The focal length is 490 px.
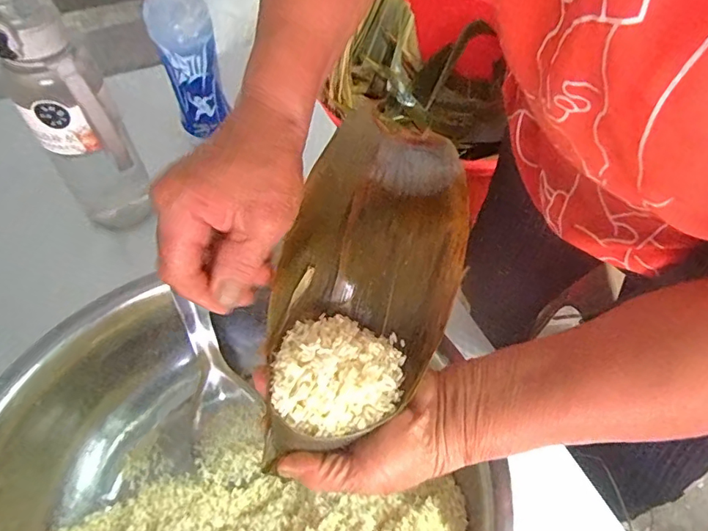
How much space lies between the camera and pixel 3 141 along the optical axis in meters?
0.686

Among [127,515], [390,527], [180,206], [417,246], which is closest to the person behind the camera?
[180,206]

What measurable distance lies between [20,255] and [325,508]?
478mm

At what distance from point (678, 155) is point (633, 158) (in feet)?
0.072

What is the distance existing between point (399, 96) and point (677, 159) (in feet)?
2.854

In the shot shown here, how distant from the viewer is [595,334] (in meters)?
0.252

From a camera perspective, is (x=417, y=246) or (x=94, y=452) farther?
(x=94, y=452)

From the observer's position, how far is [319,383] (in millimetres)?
267

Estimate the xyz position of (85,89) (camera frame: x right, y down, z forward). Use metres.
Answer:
(-0.239, -0.156, 0.475)

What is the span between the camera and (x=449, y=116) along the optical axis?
1.033 m

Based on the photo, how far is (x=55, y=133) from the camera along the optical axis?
1.621 ft

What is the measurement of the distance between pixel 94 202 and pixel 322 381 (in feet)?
1.474

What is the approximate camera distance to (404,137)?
101.7 cm

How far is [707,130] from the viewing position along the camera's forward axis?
17.4cm

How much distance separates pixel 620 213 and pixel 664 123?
0.517 ft

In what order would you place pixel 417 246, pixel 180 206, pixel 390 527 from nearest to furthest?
1. pixel 180 206
2. pixel 417 246
3. pixel 390 527

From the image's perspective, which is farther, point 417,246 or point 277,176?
point 417,246

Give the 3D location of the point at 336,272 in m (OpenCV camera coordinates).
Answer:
(-0.010, 0.005, 0.303)

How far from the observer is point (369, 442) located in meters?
0.264

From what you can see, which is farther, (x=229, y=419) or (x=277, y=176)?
(x=229, y=419)

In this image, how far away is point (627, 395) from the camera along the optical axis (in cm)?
22.4

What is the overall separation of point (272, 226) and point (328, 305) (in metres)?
0.067

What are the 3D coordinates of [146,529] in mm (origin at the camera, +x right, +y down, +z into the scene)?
(-164, 211, 393)
